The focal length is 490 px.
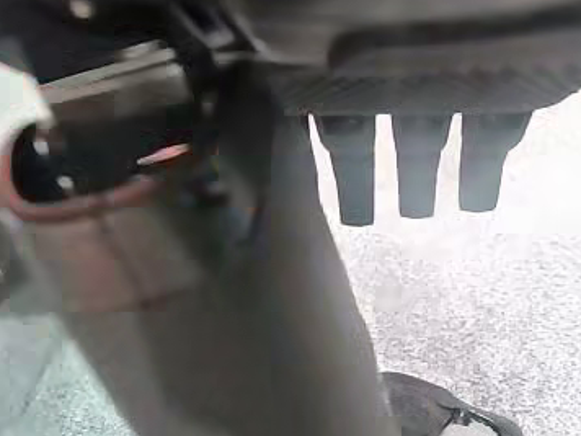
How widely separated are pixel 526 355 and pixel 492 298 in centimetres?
7.7

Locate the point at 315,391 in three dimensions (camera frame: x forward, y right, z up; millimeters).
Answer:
(69, 4, -25)

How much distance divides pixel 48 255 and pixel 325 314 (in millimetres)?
34

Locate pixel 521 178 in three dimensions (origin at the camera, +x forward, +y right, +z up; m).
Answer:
(0.629, 0.314, 0.055)

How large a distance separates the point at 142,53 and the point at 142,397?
43mm

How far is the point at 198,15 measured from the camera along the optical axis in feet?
0.173

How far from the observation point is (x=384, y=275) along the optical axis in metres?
0.584

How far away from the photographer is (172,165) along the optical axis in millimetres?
54

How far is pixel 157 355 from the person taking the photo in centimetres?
6.3

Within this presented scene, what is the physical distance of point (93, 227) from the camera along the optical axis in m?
0.056

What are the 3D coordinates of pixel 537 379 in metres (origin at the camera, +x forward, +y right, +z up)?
(0.507, 0.279, -0.182)

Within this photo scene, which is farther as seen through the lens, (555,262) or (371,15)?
(555,262)

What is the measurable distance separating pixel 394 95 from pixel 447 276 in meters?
0.548

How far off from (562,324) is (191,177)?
59.8 centimetres

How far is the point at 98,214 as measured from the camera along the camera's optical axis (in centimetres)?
5.5

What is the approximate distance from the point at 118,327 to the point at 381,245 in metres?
0.558

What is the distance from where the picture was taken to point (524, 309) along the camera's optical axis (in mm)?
547

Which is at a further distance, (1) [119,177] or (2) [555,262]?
(2) [555,262]

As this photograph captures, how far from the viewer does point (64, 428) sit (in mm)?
660

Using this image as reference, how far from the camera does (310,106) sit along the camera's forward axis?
0.066 meters

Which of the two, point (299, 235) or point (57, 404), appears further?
point (57, 404)
